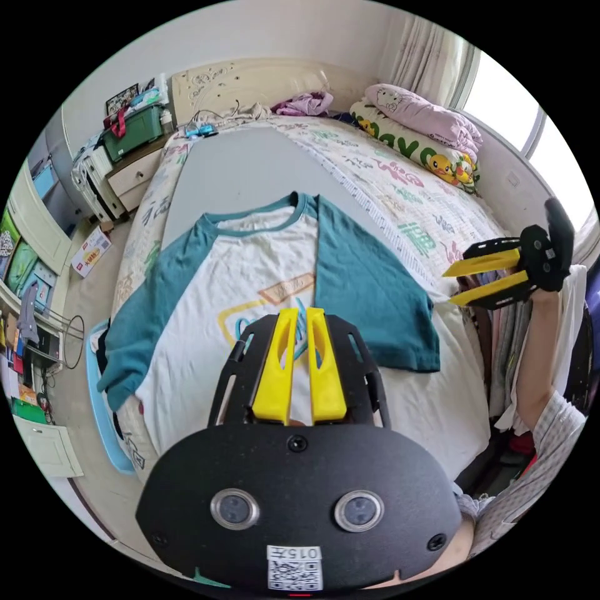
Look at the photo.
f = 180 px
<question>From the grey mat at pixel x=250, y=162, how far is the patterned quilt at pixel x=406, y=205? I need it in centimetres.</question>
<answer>About 48.9 cm.</answer>
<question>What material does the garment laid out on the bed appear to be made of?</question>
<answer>Fabric</answer>
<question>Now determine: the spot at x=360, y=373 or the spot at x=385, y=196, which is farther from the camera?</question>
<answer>The spot at x=385, y=196.</answer>
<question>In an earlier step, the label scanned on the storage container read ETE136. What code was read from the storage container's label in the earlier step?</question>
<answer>ETE136</answer>
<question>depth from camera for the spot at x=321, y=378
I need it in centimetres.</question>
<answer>About 7.3 cm.</answer>
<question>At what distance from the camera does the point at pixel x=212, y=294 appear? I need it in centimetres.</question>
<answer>About 23.8 cm.</answer>
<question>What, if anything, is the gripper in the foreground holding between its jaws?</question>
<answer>Nothing visible</answer>
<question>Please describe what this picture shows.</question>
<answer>A fisheye view of a bedroom shows a short-sleeved top spread out on a bed, with a black and yellow gripper in the foreground and another held at the right.</answer>
